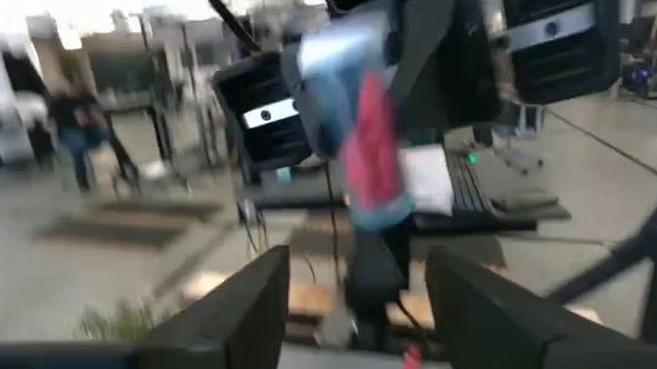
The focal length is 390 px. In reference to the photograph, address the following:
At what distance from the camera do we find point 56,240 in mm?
3142

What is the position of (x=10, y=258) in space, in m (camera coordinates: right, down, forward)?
(-2.415, 0.559, 2.867)

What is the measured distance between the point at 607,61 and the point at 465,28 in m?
0.062

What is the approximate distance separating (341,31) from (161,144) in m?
4.705

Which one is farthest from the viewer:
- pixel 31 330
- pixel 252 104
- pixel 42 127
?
pixel 42 127

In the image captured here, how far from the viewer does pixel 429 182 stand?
2.833ft

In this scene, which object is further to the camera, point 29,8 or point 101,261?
point 29,8

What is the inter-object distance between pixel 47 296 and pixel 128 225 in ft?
3.354

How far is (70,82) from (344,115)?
16.202 ft

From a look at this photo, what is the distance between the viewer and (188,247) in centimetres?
287.9

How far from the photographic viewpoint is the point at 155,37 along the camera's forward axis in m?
4.166

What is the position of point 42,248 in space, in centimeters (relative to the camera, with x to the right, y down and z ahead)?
(-225.5, 50.6, 298.9)

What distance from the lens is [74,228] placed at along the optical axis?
10.952 ft

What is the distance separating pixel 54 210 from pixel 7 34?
2.015 metres

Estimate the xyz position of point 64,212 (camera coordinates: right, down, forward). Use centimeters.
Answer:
(-257.2, 27.4, 370.4)

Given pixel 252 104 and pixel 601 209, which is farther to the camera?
pixel 601 209

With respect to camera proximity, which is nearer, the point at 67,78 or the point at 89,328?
the point at 89,328

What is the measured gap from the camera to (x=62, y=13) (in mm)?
4035

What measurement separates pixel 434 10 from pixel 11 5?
17.839 feet

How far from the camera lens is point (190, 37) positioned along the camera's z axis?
427.1 cm

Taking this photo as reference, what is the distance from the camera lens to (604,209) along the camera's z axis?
2906 mm

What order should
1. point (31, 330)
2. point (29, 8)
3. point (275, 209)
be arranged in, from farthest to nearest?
point (29, 8) > point (31, 330) > point (275, 209)

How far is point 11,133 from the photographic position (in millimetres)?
4435
